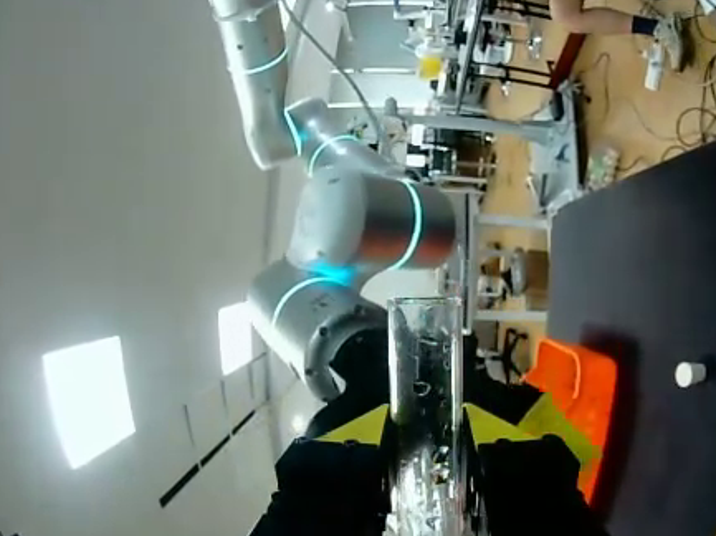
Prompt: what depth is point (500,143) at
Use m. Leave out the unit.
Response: 3.78

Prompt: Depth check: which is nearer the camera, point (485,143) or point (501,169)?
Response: point (501,169)

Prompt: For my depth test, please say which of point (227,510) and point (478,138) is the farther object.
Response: point (478,138)

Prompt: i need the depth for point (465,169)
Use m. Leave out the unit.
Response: 4.63

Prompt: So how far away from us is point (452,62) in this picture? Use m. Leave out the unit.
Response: 3.83

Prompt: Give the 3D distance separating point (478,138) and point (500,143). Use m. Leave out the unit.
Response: 0.76

